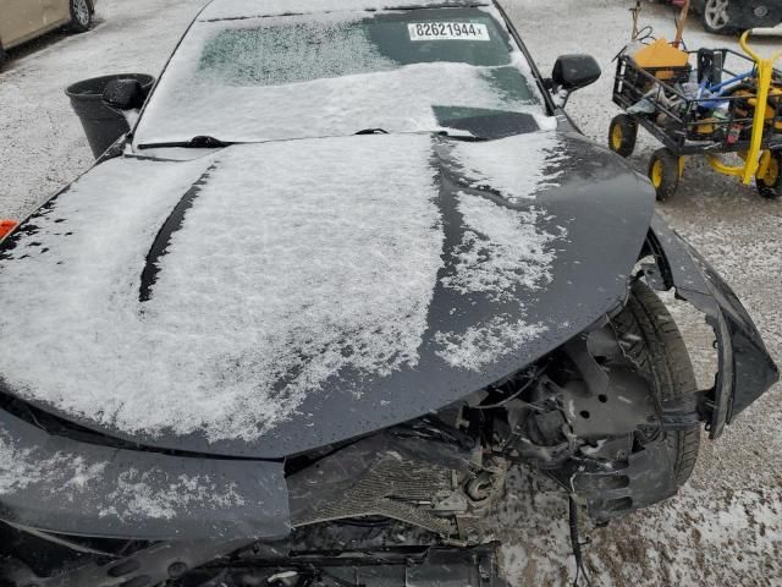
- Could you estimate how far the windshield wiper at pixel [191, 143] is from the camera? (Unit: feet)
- 9.1 feet
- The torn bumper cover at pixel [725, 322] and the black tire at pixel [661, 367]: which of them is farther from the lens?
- the black tire
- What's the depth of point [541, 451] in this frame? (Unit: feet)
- 6.7 feet
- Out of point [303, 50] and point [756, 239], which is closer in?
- point [303, 50]
